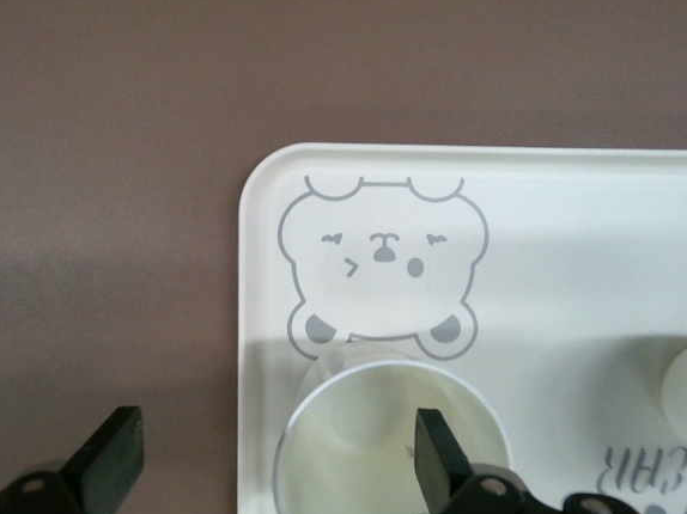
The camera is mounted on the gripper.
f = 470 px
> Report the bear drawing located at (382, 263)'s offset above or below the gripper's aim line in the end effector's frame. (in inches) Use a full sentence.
The gripper's vertical error to the bear drawing located at (382, 263), expressed in its own frame, is 2.1 inches up.
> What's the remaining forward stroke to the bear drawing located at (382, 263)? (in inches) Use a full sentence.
For the fingertips to be even with the bear drawing located at (382, 263), the arm must advance 2.7 inches.
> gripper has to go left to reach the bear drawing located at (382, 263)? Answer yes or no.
No.
